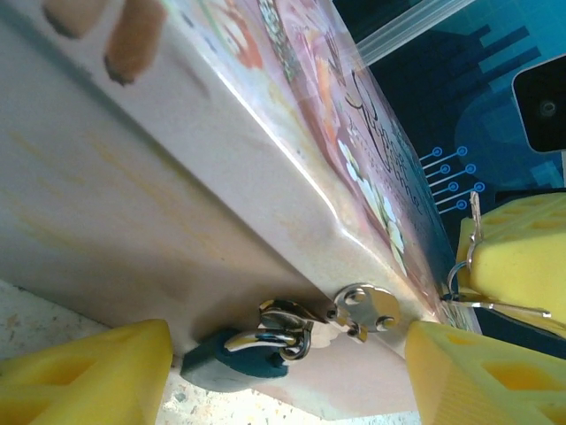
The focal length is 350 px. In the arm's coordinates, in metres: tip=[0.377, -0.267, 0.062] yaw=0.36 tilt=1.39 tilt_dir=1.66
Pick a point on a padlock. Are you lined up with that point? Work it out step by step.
Padlock: pixel (232, 370)
Going straight down, the gripper lands at: (287, 338)
Offset right in the image ≈ 0.000 m
Offset up in the image ≈ -0.005 m
Image right, in the arm's axes = (cos(yaw), sin(yaw)) = (cos(0.36), sin(0.36)) = (0.936, 0.352)
Image up, in the arm's axes = (-sin(yaw), cos(yaw)) = (-0.352, 0.936)
Move = offset right × image right + offset up × image up = 0.000 × (0.936, 0.352) + (-0.005) × (-0.352, 0.936) = (0.002, -0.005) m
Target = tip + move = (0.377, -0.267) + (0.002, -0.005) = (0.379, -0.272) m
Distance to move = √(0.002² + (-0.005)²) = 0.005 m
Lined up (within 0.02 m)? 0.005 < 0.02, so yes
